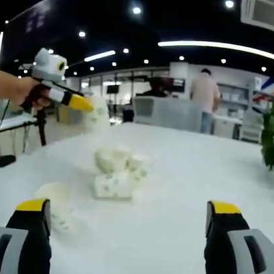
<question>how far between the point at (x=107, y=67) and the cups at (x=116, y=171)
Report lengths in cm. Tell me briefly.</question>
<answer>The vector from the point at (x=107, y=67) to the cups at (x=116, y=171) has a length of 591.1cm.</answer>
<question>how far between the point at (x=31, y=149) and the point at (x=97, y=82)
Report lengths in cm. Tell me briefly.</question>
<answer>The vector from the point at (x=31, y=149) to the point at (x=97, y=82) has a length of 546.2cm.</answer>
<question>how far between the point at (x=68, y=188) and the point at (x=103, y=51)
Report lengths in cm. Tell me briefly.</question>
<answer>The vector from the point at (x=68, y=188) to the point at (x=103, y=51) has a length of 506.4cm.</answer>
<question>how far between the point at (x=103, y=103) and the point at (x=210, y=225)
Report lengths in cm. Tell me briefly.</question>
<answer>The vector from the point at (x=103, y=103) to the point at (x=210, y=225) has a length of 27.5cm.</answer>
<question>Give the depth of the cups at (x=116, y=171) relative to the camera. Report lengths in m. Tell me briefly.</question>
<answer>In this image, the depth of the cups at (x=116, y=171) is roughly 0.333m.</answer>
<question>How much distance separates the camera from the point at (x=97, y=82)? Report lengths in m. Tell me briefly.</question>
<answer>The range from the camera to the point at (x=97, y=82) is 5.370m.</answer>
